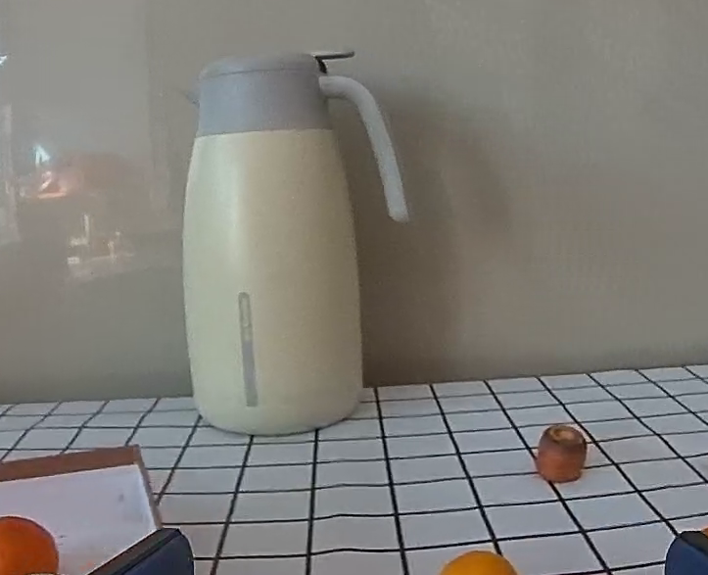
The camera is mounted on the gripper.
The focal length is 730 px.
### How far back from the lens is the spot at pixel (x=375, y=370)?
65.3 cm.

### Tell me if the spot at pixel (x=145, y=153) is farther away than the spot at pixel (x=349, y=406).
Yes.

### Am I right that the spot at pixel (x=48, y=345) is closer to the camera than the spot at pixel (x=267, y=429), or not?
No.

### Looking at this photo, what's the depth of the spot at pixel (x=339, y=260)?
52.7 cm.

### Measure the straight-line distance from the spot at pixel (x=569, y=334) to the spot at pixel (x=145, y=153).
41.6 cm.

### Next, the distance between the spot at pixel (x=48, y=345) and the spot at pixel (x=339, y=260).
31.2 cm.

